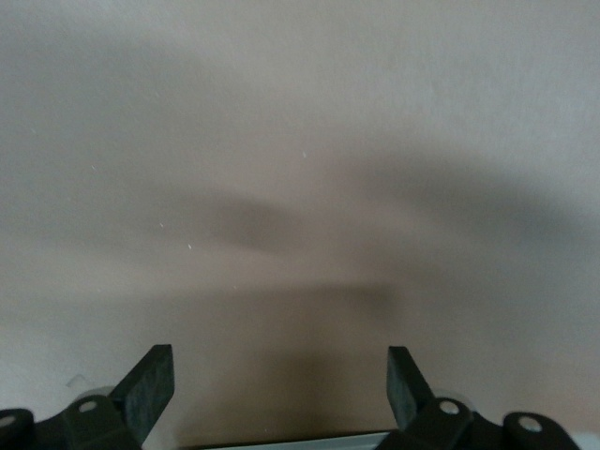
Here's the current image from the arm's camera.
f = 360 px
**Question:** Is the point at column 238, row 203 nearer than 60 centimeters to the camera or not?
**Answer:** yep

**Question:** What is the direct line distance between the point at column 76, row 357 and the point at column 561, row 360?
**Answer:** about 42.7 centimeters

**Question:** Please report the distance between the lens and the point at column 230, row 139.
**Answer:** about 24.4 centimeters

